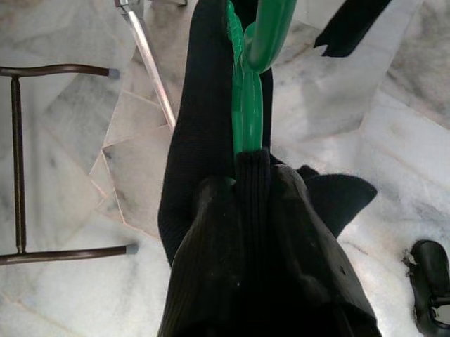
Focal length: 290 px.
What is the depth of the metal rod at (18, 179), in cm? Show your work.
Actual size ≈ 42.3 cm
Edges: (15, 77), (21, 253)
Size in the image = √((21 - 15)² + (253 - 77)²) = 176 px
Distance = focal length × actual size / size in the image = 290 × 42.3 / 176 = 69.7 cm
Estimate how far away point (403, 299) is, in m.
0.60
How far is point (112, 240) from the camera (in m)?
0.73
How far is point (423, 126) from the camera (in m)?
0.66
